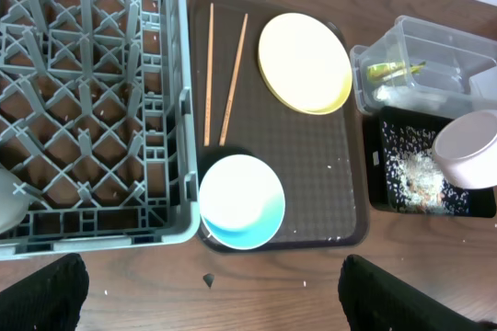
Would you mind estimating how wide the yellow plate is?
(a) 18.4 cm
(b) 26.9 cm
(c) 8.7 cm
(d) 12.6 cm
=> a
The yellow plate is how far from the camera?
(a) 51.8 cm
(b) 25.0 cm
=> a
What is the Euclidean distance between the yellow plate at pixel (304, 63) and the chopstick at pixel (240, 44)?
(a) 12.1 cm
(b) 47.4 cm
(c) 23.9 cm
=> a
